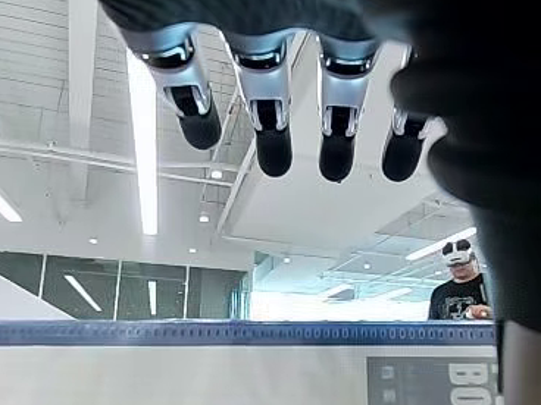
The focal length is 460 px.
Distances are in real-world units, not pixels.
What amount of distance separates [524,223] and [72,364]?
115 mm

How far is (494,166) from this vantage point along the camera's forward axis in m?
0.06

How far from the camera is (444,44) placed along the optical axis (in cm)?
5.9

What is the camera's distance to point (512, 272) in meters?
0.06

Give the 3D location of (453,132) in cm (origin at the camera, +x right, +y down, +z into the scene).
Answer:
(2.5, -0.9, 6.3)

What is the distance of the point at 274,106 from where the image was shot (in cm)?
17.8

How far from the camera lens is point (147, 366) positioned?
119mm

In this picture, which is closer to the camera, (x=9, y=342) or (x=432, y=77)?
(x=432, y=77)

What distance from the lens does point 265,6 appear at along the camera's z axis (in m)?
0.08

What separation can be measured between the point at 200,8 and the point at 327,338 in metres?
0.08

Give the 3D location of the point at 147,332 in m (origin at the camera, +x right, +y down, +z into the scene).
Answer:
(-0.034, 0.036, 0.125)

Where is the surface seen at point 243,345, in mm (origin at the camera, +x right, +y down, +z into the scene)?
(-7, 38, 118)

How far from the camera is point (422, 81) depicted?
0.206 feet

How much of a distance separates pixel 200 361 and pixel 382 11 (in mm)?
92

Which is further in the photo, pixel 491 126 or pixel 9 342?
pixel 9 342

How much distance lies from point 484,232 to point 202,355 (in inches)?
3.22

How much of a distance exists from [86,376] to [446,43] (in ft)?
0.37

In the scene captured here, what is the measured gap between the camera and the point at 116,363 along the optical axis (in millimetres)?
121

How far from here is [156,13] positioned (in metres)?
0.09
